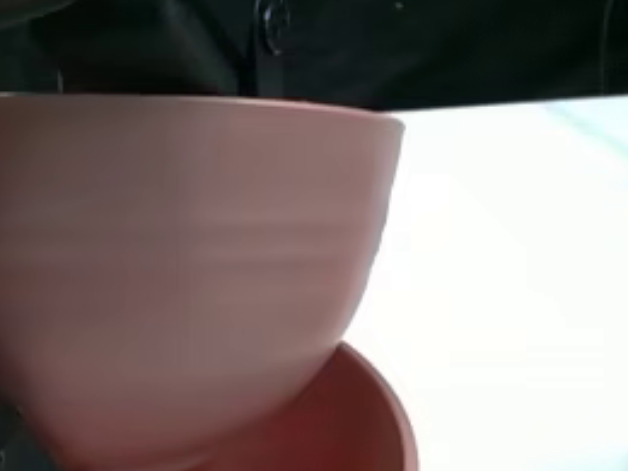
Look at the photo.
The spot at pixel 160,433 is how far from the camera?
About 13.8 centimetres
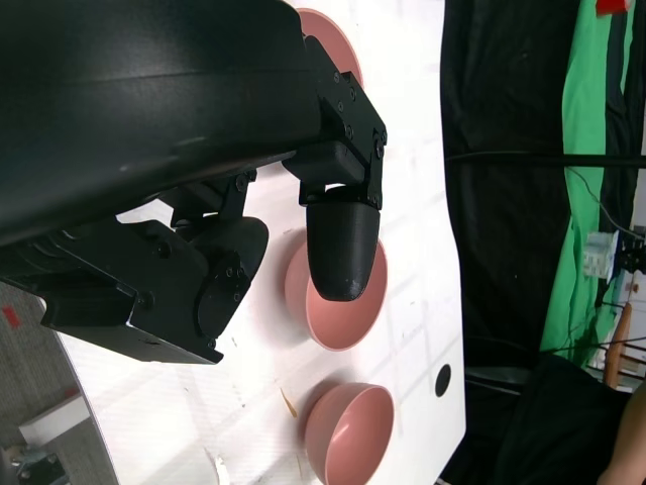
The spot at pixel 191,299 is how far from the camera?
About 9.6 centimetres
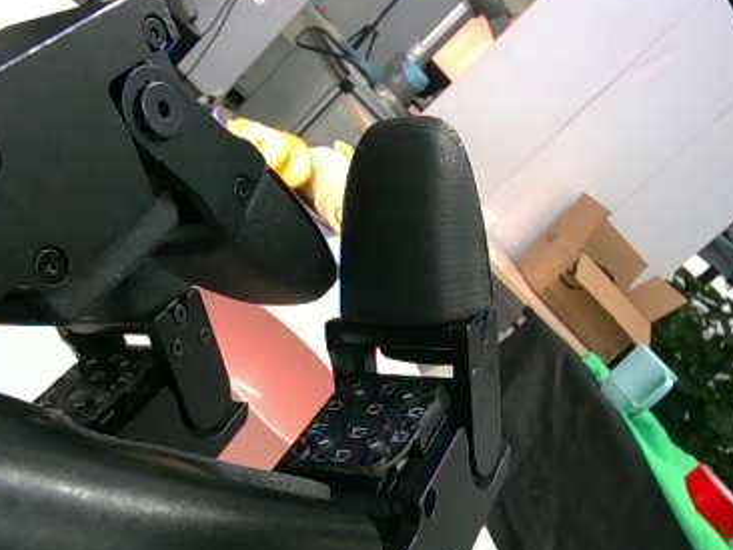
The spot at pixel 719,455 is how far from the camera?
About 386.3 centimetres
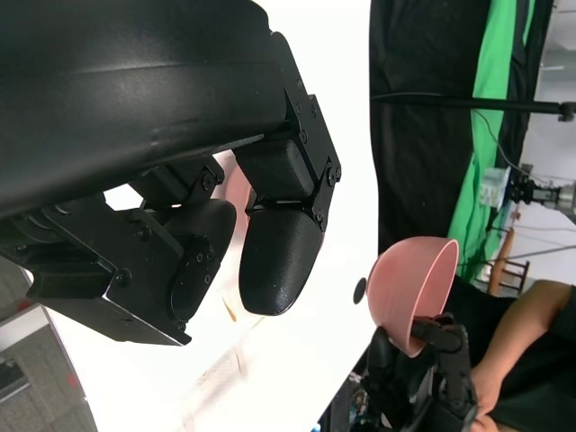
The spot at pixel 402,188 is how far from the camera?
About 102.3 centimetres
